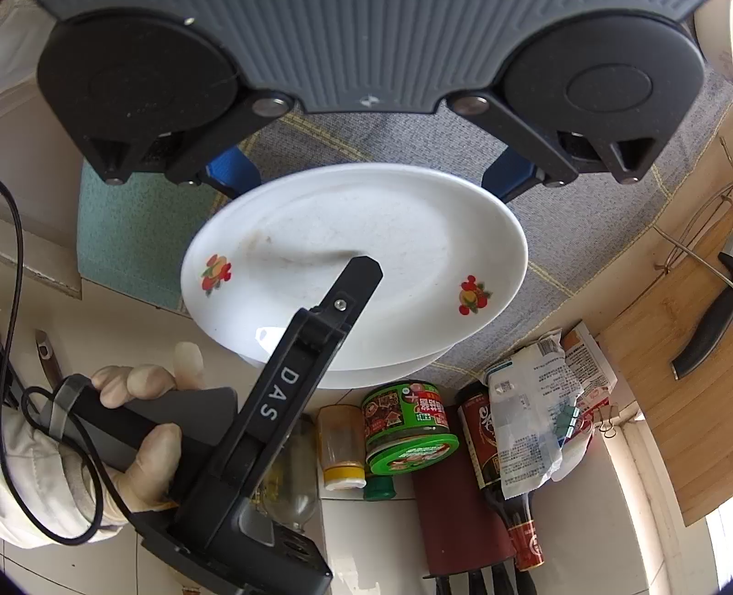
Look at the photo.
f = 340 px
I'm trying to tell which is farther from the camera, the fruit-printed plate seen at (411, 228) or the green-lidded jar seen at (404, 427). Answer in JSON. {"estimate": "green-lidded jar"}
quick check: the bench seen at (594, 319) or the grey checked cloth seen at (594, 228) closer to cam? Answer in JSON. {"estimate": "grey checked cloth"}
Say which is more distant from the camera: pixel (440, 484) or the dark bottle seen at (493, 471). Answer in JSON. {"estimate": "pixel (440, 484)"}
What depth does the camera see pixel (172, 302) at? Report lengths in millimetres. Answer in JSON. {"estimate_mm": 244}
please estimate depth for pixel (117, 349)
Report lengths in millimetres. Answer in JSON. {"estimate_mm": 278}
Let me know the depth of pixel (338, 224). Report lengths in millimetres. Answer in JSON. {"estimate_mm": 151}
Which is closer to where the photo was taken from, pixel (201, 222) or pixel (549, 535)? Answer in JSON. {"estimate": "pixel (201, 222)"}
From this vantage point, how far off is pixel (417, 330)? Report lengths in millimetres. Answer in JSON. {"estimate_mm": 206}
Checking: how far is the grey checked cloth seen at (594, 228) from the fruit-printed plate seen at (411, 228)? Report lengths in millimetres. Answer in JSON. {"estimate_mm": 201}
